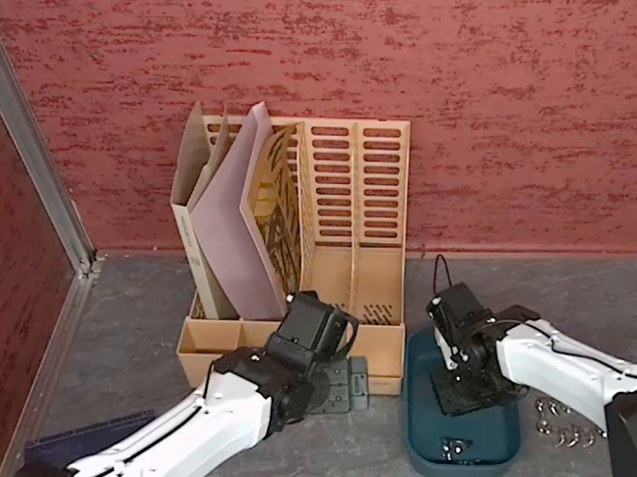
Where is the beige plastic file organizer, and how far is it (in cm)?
(328, 201), 117.8 cm
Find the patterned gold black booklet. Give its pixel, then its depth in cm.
(277, 200), 103.3 cm
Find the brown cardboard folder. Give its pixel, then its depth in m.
(198, 151), 0.985 m
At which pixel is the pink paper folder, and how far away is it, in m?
(244, 270), 1.024 m
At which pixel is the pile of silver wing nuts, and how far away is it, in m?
(448, 448), 0.979 m
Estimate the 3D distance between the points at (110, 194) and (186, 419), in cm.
74.6
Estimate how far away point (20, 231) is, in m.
1.066
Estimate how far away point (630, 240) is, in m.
1.254
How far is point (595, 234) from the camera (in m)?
1.236
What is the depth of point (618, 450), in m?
0.593
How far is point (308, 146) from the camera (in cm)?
107.2
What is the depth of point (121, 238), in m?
1.253
